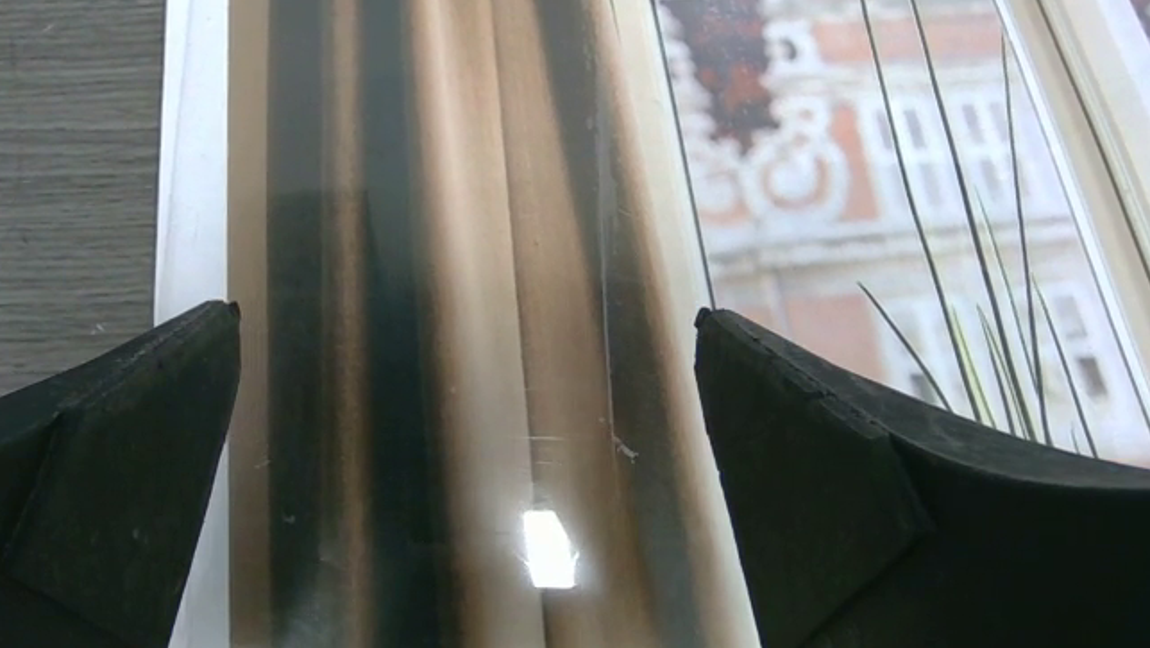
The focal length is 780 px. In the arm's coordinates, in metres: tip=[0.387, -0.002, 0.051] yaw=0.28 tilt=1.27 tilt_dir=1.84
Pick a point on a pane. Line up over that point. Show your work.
Pane: pixel (805, 219)
Spot straight below the gripper: (465, 363)
Offset right in the picture: about 0.085 m
Offset up in the picture: about 0.036 m
Picture right, in the arm's axes = (cos(yaw), sin(yaw)) = (cos(0.28), sin(0.28)) = (0.961, 0.276)
Picture up, in the arm's axes = (-sin(yaw), cos(yaw)) = (-0.276, 0.961)
Move = offset right * picture right + offset up * picture up = 0.085 * (0.961, 0.276) + 0.036 * (-0.276, 0.961) = (0.072, 0.058) m
Goal = tip + move = (0.387, -0.002) + (0.072, 0.058) = (0.459, 0.056) m
Length of the move = sqrt(0.072^2 + 0.058^2) = 0.092 m
Already lined up (within 0.02 m)? 0.092 >= 0.02, so no
